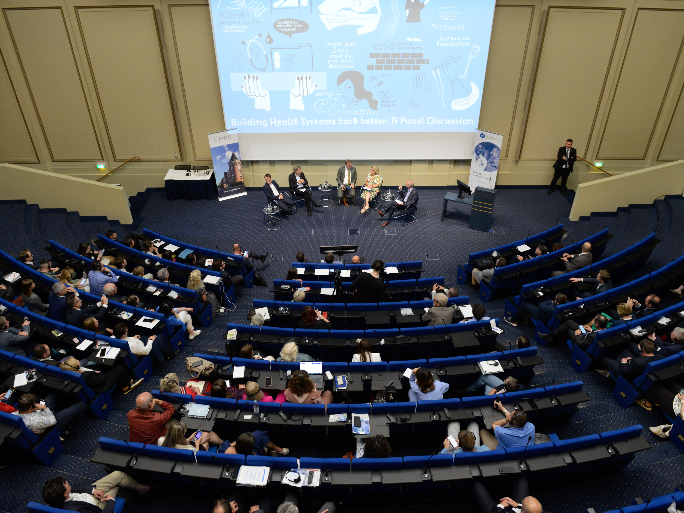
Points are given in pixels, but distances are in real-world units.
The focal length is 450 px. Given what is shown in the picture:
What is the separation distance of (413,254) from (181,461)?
6243mm

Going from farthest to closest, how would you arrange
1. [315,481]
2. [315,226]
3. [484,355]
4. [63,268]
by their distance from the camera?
[315,226] → [63,268] → [484,355] → [315,481]

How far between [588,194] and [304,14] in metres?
7.49

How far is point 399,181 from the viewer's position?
12.1 m

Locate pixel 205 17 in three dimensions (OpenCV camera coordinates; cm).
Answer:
(-303, -533, 1016)

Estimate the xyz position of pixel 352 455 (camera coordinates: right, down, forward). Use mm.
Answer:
(130, 2326, 5295)

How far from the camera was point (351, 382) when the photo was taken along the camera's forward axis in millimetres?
5690

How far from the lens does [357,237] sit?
33.4ft

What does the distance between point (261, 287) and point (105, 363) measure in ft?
11.2

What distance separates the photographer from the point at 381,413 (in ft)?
17.1

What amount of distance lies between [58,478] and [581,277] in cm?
778

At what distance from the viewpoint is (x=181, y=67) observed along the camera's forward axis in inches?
421

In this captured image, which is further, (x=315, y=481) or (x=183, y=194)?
(x=183, y=194)

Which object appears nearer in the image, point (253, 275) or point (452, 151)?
point (253, 275)

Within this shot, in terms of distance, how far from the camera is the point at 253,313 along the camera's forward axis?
23.6 ft

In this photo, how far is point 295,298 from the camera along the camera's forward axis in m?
7.19

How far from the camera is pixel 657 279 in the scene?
24.3ft

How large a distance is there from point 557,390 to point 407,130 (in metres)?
7.57

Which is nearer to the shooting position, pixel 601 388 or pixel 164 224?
pixel 601 388

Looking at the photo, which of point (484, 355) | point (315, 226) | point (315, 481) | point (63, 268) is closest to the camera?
point (315, 481)

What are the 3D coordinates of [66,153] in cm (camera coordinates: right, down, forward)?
(-697, -262, 1160)

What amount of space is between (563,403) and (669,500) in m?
1.30

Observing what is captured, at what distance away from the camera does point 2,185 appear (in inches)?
408
